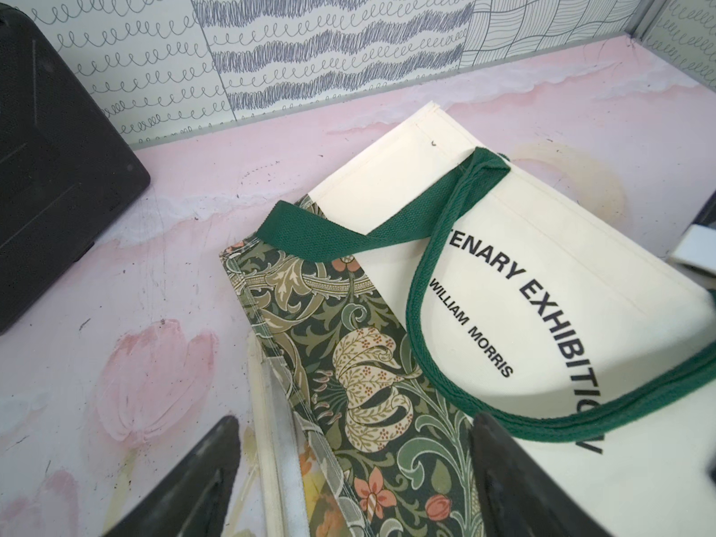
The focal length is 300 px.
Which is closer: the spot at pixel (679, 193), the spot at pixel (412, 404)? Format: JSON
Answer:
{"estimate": "spot at pixel (412, 404)"}
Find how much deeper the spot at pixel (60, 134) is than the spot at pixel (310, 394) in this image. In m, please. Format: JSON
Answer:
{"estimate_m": 0.052}
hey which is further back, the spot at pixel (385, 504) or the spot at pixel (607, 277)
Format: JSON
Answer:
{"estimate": "spot at pixel (607, 277)"}
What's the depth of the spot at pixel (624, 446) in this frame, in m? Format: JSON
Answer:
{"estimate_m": 0.196}
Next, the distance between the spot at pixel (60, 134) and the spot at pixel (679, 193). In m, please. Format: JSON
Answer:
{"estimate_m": 0.702}
